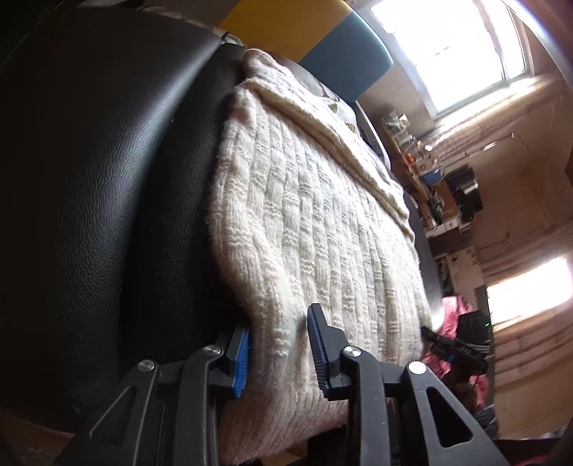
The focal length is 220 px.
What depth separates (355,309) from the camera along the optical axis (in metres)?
0.171

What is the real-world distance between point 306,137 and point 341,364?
8.70 inches

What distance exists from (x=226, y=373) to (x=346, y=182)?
23.8cm

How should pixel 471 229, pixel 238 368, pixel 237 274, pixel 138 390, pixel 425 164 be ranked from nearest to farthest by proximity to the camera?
pixel 138 390
pixel 238 368
pixel 237 274
pixel 425 164
pixel 471 229

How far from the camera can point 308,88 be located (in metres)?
0.663

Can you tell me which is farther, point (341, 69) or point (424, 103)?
point (424, 103)

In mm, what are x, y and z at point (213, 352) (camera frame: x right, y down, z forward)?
(-26, 40, 76)

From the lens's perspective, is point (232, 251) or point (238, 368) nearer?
point (238, 368)

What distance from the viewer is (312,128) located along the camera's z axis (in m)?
0.221

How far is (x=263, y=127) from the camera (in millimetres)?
171

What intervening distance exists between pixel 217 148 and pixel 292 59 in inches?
36.01

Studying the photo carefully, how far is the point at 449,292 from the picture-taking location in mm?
2325

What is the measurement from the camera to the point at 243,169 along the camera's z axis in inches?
5.51

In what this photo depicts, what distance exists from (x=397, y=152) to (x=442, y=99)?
86.8 centimetres

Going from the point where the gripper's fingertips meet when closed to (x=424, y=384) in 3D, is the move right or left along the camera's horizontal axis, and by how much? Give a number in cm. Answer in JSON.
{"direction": "right", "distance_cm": 5.0}

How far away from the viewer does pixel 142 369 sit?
6.2cm

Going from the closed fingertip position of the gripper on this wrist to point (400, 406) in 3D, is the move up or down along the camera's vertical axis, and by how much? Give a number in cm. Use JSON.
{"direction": "down", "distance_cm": 2.2}

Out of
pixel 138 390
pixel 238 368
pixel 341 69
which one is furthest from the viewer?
pixel 341 69

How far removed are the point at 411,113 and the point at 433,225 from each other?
101.5 cm

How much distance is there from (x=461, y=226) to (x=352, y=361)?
3023mm

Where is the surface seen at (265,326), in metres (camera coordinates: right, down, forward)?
(-0.007, 0.035, 0.098)

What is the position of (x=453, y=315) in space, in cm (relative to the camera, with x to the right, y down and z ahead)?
(128.1, 48.6, 122.4)

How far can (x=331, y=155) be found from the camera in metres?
0.246

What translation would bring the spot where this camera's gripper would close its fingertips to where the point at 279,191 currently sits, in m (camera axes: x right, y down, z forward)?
(-0.001, -0.077, 0.027)

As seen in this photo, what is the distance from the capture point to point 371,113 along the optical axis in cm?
124.5

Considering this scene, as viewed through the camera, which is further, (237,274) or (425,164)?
(425,164)

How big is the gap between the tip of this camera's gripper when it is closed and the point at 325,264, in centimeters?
5.2
